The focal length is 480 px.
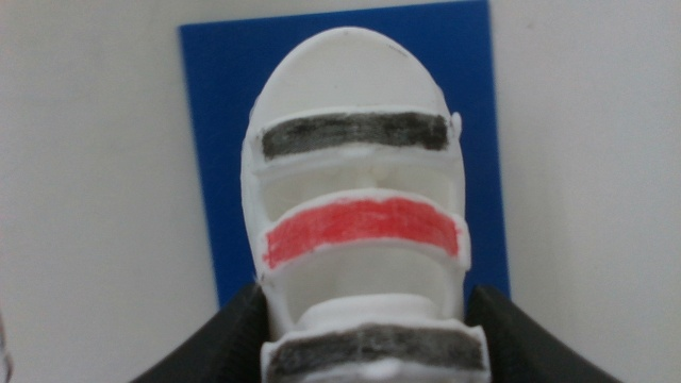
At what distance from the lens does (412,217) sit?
103 millimetres

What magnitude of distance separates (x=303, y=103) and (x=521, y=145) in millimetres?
97

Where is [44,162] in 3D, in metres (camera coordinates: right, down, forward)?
(-0.098, -0.009, 0.160)

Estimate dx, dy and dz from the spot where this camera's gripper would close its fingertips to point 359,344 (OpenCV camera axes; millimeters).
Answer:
(-3, -4, -32)

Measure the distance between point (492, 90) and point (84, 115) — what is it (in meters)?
0.139

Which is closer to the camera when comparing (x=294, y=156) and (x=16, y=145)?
(x=294, y=156)

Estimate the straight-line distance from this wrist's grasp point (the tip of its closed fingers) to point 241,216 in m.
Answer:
0.064

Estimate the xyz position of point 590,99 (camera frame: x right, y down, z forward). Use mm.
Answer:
(89, -33, 173)

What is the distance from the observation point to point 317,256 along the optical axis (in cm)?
10.0

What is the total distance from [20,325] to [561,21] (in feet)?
0.697

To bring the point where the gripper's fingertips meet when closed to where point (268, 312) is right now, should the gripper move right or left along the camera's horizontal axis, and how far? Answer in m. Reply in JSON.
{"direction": "left", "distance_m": 0.023}

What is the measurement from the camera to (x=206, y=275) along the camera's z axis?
16.7 cm

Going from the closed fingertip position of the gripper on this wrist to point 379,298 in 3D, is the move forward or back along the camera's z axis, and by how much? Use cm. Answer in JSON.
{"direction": "back", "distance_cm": 2.3}

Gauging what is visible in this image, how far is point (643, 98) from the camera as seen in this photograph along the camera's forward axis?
175 mm

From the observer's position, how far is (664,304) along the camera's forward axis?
190 mm

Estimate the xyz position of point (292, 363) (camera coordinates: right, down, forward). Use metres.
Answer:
(-0.009, 0.031, 0.086)

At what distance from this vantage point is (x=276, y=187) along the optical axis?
11.2 centimetres

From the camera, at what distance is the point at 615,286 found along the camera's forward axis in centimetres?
18.7

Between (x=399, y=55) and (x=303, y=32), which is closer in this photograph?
(x=399, y=55)

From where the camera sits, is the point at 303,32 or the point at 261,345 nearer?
the point at 261,345

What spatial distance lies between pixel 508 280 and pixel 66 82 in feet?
0.552

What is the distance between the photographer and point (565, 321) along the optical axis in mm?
187

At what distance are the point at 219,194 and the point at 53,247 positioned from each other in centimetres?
5.8

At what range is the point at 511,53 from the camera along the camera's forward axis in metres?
0.169

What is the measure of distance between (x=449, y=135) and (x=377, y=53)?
54 millimetres
